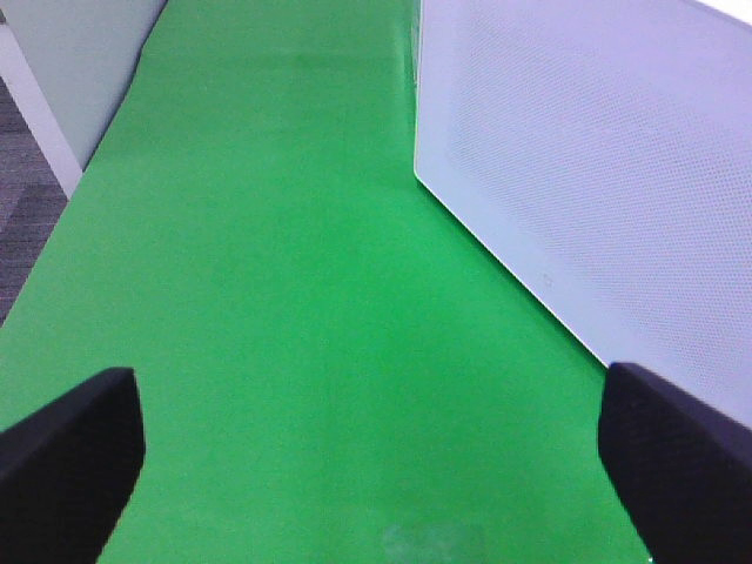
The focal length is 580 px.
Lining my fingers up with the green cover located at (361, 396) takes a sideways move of 5 millimetres left.
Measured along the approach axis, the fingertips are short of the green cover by 245 millimetres.
